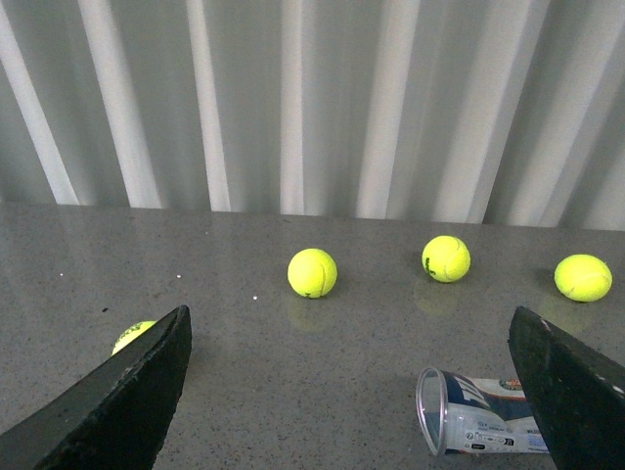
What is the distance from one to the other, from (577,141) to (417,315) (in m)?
0.427

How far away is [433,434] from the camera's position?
363 mm

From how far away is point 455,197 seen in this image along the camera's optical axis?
0.739m

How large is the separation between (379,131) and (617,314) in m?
0.446

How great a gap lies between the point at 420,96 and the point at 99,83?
0.524m

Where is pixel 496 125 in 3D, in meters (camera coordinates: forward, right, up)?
(0.650, 0.307, 0.182)

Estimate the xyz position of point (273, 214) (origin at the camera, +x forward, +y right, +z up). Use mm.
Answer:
(754, -75, 38)

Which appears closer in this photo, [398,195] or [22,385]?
[22,385]

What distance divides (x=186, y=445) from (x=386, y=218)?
0.538m

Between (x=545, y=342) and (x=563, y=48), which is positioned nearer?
(x=545, y=342)

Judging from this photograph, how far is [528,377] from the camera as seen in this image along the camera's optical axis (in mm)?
91

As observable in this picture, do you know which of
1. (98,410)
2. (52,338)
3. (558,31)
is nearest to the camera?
(98,410)

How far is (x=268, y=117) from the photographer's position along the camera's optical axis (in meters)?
0.670

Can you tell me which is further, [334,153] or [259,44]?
[334,153]

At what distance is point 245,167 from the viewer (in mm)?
718

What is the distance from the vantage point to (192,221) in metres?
0.714

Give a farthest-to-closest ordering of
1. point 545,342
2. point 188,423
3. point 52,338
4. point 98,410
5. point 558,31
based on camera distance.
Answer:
point 558,31 → point 52,338 → point 188,423 → point 545,342 → point 98,410

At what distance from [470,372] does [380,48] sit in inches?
18.95

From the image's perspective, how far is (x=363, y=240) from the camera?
0.689 meters

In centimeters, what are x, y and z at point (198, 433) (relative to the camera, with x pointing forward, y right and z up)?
(36.1, -10.7, -18.6)

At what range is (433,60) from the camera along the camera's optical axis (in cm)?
61.8

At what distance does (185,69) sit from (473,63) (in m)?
0.463

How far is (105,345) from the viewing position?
44.8 cm
